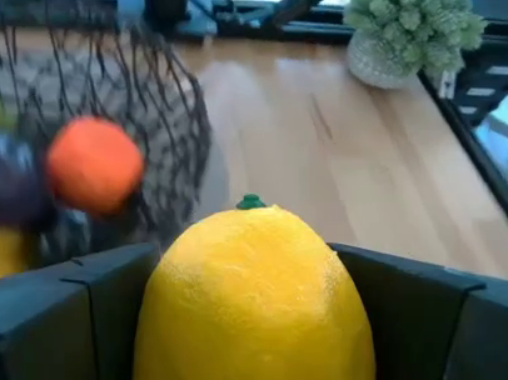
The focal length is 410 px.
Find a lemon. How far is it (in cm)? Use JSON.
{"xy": [250, 306], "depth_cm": 7.5}
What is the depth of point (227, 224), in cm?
9.0
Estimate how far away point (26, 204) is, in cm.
25.6
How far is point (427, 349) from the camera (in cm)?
7.3
